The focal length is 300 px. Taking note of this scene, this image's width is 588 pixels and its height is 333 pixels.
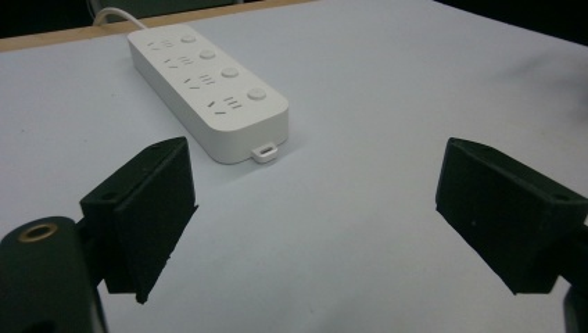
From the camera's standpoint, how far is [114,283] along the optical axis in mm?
70

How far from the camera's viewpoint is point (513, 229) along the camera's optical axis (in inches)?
2.87

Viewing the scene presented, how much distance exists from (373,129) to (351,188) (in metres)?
0.081

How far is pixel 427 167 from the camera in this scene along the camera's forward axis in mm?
238

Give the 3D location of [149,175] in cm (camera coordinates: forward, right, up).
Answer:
(7.6, -3.6, -0.2)

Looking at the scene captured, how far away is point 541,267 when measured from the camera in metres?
0.069

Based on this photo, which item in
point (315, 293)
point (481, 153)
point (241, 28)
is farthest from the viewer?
point (241, 28)

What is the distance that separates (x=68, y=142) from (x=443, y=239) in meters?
0.280

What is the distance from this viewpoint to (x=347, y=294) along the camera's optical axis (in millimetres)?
157

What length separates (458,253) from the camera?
0.180 m

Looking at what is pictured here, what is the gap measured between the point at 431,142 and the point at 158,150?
9.41 inches

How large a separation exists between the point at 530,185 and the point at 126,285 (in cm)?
9.7

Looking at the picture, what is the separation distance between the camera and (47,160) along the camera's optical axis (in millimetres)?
216

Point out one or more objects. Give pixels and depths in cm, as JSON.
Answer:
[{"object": "power strip", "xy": [210, 90], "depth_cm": 24.3}]

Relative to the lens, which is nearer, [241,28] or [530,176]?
[530,176]

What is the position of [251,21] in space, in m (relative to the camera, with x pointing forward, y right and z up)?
(0.458, -0.063, 0.221)

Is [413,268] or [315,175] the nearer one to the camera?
[413,268]

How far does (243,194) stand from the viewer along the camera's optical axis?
0.671 feet
